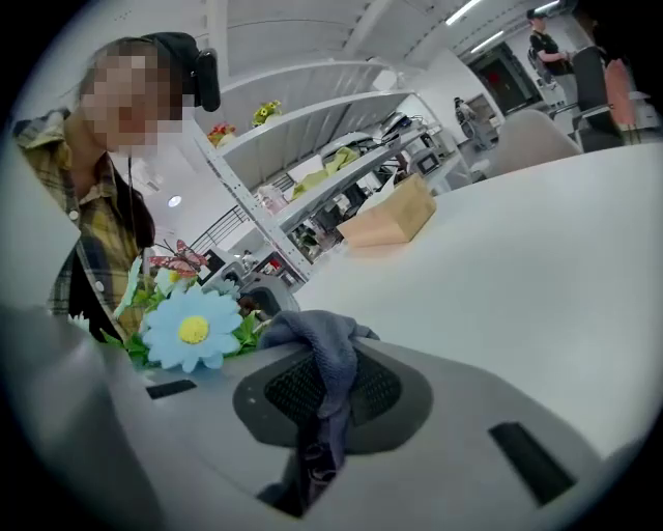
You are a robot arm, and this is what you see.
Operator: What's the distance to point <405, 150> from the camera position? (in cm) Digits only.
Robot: 170.4
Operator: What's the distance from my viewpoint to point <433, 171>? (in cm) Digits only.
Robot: 130.6
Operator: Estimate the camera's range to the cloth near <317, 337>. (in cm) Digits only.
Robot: 8.5
